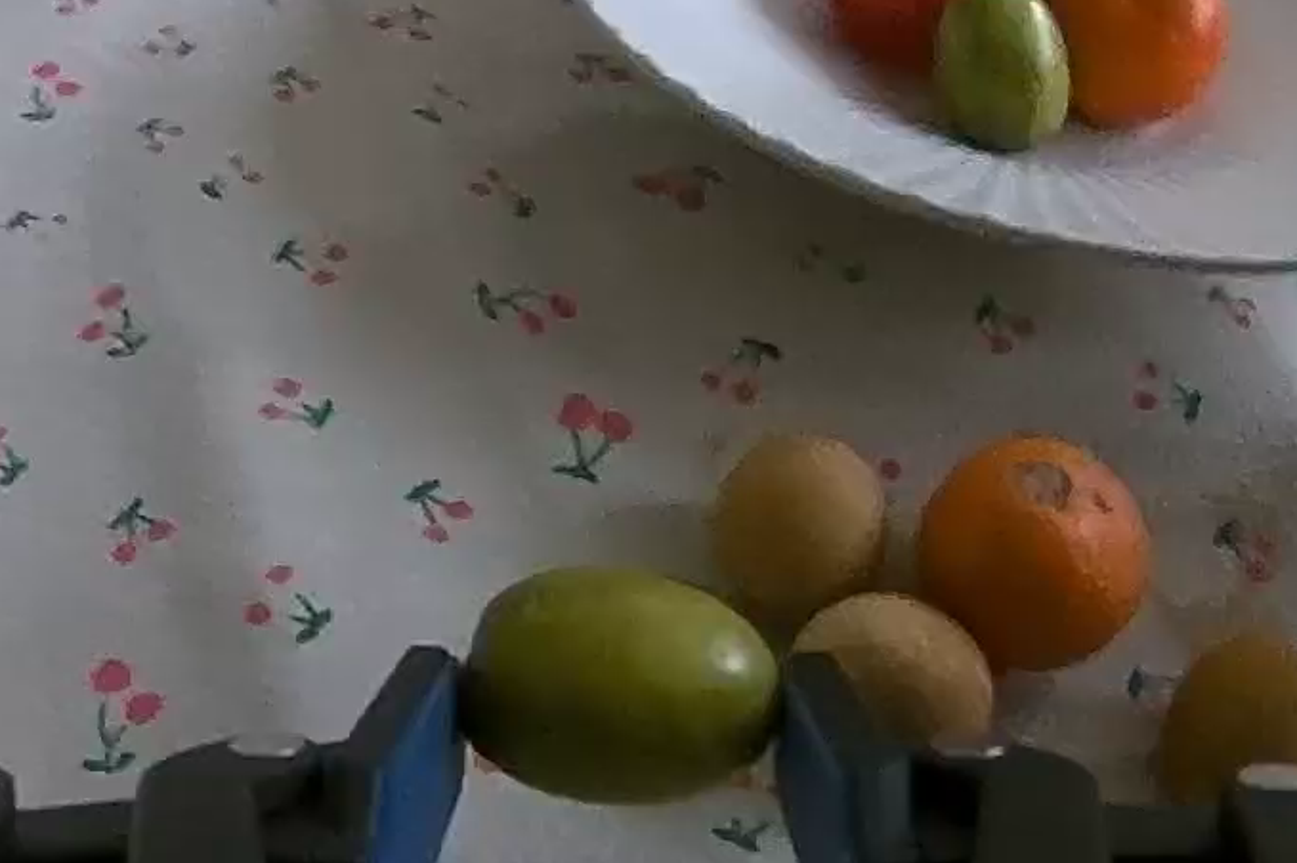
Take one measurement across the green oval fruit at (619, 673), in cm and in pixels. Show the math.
Physical span ≈ 2.4 cm
Opposite edges: (619, 568), (619, 804)
Apparent span = 804 - 568 = 236 px
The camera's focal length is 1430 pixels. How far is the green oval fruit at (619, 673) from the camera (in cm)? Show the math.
Depth = focal length × physical span / apparent span = 1430 × 2.4 / 236 = 14.5 cm
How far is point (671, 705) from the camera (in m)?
0.13
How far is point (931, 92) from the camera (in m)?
0.28
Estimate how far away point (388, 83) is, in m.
0.29
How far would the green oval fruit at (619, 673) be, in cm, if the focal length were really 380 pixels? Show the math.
Depth = focal length × physical span / apparent span = 380 × 2.4 / 236 = 3.9 cm
